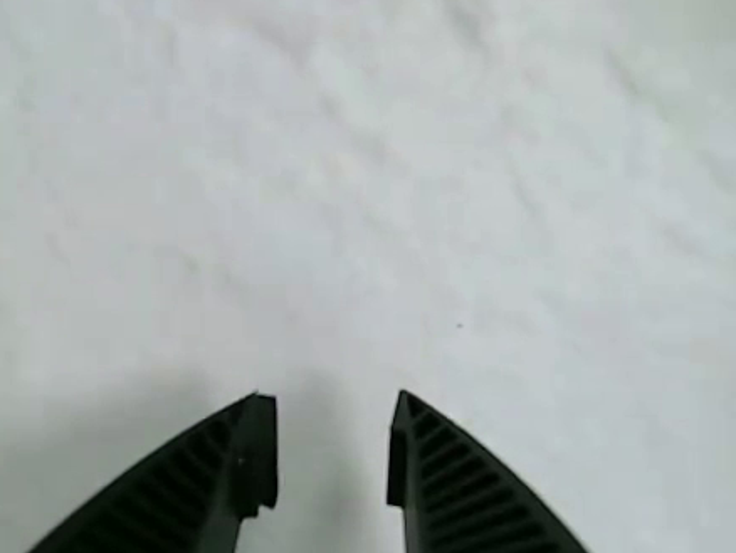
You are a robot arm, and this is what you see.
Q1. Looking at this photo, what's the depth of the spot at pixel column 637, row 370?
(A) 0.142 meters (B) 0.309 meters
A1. A

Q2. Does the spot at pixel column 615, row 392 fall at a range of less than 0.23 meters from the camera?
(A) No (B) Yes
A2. B

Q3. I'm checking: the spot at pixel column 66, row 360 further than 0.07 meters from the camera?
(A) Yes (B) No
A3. A

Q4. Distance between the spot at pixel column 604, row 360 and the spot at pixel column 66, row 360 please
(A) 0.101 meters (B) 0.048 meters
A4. A

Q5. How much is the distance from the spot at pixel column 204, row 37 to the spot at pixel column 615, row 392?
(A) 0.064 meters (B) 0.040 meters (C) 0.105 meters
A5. C

